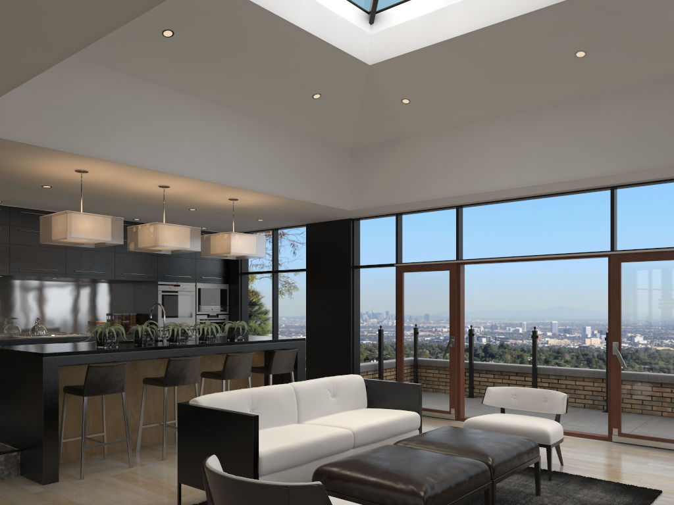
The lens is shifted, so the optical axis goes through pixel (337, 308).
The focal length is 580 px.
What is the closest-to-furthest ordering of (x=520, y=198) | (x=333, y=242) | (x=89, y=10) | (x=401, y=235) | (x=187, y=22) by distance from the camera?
(x=89, y=10), (x=187, y=22), (x=520, y=198), (x=401, y=235), (x=333, y=242)

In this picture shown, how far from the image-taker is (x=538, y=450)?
436cm

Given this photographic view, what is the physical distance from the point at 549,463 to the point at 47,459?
161 inches

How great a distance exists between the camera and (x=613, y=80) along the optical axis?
5531mm

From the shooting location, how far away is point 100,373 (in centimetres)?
495

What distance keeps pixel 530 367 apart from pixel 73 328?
687cm

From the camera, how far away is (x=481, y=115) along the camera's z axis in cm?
647

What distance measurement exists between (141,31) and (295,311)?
16.9 ft

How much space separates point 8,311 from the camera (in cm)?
802

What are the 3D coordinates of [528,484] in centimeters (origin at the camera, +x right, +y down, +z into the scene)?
(153, 141, 466)

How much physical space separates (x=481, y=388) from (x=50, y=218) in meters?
6.59

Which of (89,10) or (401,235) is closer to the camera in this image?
(89,10)

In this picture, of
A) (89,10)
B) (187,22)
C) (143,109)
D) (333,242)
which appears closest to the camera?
(89,10)

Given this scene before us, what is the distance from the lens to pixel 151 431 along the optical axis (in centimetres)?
609

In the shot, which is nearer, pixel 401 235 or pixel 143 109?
pixel 143 109

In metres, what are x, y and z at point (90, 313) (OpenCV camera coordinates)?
(-3.78, 0.08, 8.92)

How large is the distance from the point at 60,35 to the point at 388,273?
5778 millimetres

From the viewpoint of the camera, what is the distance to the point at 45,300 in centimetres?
840

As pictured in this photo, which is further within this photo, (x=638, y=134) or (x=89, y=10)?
(x=638, y=134)

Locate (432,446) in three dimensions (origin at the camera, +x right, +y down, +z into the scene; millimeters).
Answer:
(672, 982, 4108)

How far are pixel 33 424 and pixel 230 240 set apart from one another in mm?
2795

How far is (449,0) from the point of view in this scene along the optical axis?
5324mm

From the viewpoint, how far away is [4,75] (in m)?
3.25
